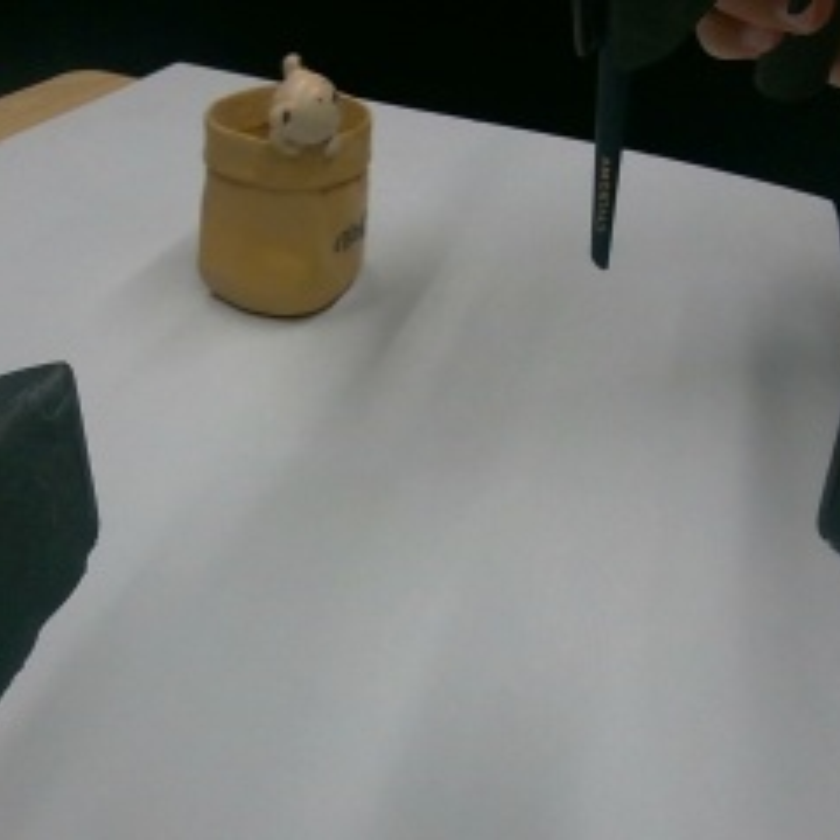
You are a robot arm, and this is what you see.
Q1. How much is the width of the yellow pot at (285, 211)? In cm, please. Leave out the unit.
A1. 7.0

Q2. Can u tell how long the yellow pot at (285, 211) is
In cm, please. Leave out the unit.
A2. 10.4

